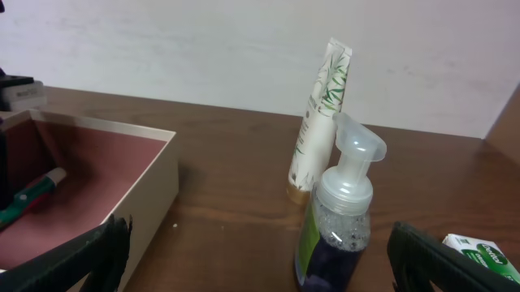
**Question:** how far left or right do the fingers have to go to be in line with the white leaf-printed tube at (x=313, y=149)
A. 65 millimetres right
B. 65 millimetres left
**Answer:** A. 65 millimetres right

**Question:** Give the two-axis move, ignoring depth, that centers the gripper on the green packet at (x=481, y=250).
A. 242 millimetres right / 151 millimetres down
B. 242 millimetres left / 151 millimetres up
C. 242 millimetres left / 151 millimetres down
D. 242 millimetres right / 151 millimetres up
**Answer:** A. 242 millimetres right / 151 millimetres down

**Question:** Moving forward 500 millimetres along where it's aimed, does the hand stay short of the white leaf-printed tube at (x=313, y=149)?
A. No
B. Yes
**Answer:** A. No

**Question:** how far ahead of the gripper tips is the green packet at (x=481, y=250) along its axis
A. 466 millimetres
B. 256 millimetres
C. 141 millimetres
**Answer:** C. 141 millimetres

